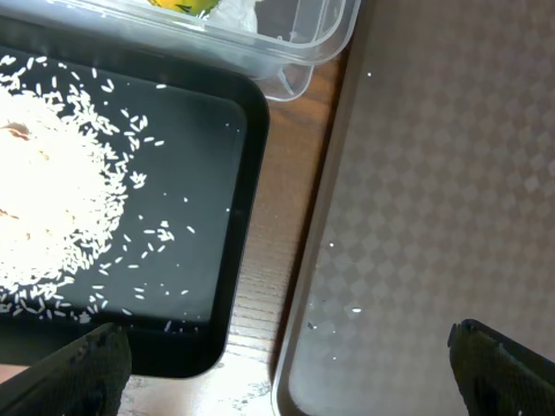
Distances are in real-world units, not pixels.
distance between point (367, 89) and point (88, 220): 0.209 meters
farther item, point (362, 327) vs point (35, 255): point (362, 327)
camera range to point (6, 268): 0.243 meters
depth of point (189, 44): 0.223 meters
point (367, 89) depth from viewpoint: 0.264 meters
